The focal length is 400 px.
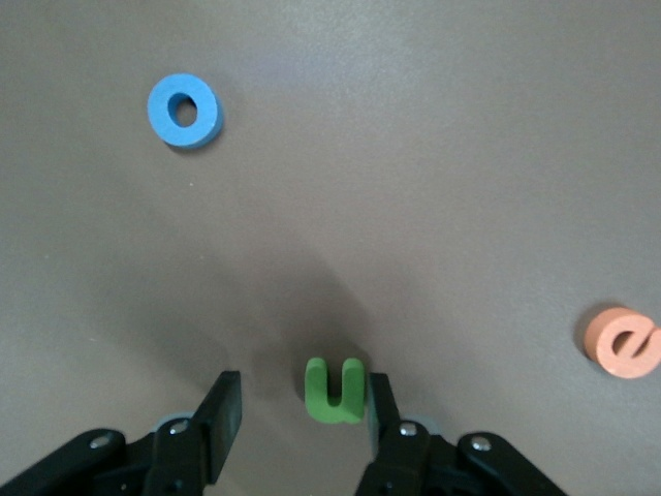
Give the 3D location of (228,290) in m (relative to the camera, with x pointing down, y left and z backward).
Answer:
(0.016, 0.041, -0.158)

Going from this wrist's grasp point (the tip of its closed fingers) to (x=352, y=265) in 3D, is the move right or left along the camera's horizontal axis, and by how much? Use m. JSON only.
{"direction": "right", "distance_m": 0.018}

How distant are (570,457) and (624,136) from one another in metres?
0.130

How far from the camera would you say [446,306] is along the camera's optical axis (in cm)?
15.7

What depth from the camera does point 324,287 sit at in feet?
0.514

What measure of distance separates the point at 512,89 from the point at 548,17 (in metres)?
0.027

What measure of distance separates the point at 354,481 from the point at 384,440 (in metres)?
0.073

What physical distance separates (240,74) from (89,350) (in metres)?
0.125

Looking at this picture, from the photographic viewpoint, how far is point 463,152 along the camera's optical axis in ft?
0.488

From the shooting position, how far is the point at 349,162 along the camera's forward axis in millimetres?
150

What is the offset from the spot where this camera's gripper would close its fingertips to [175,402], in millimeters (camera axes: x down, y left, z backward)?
(4, 55, -1)

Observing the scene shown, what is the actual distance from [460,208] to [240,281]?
89mm

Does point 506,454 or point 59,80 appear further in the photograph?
point 59,80

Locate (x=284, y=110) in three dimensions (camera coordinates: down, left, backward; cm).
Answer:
(-5.2, 1.8, -14.8)

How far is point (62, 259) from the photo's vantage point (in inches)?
6.18

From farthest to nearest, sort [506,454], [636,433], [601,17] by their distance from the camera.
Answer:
[636,433]
[601,17]
[506,454]

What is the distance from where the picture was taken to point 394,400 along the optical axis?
0.439 feet

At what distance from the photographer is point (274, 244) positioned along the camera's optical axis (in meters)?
0.155

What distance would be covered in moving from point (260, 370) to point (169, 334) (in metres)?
0.039

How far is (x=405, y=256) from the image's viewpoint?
0.507ft

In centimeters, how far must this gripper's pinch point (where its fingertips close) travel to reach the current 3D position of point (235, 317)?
4.3

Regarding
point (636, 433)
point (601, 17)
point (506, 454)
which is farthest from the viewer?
point (636, 433)

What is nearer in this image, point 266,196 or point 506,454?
point 506,454

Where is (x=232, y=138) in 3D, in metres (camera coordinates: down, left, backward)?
(-0.041, 0.038, -0.149)

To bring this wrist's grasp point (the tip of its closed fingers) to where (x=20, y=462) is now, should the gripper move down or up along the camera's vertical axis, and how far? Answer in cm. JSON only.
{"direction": "down", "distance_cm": 3.1}

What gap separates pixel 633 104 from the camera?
145 millimetres
